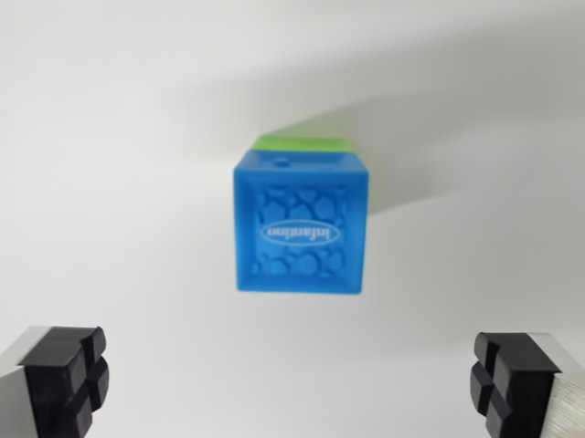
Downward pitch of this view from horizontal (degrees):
73
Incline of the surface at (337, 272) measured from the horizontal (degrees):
6
